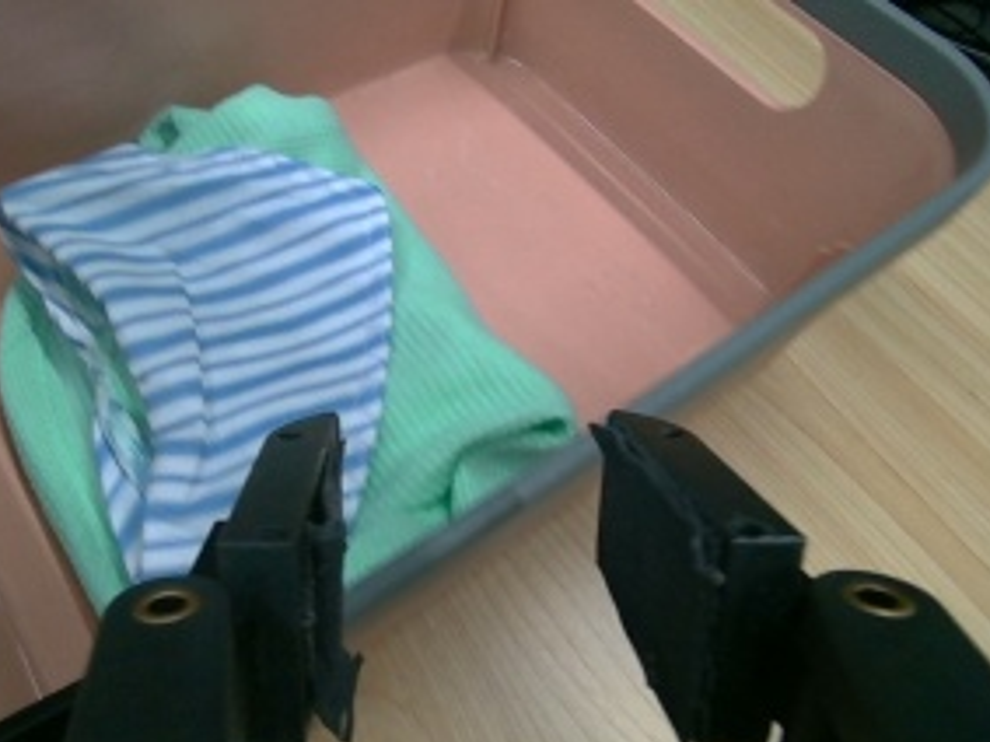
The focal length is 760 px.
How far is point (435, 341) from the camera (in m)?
0.208
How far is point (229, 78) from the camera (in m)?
0.260
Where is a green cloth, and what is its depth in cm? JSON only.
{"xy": [477, 414], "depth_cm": 19.1}
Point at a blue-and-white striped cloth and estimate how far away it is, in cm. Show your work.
Pixel: (204, 260)
Endpoints: (92, 377), (389, 285)
Apparent size = sqrt((389 - 92)**2 + (377 - 285)**2) = 311 px
True size ~ 8.4 cm
Depth = focal length * true size / apparent size = 760 * 8.4 / 311 = 20.5 cm
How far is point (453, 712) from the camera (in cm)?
19.1
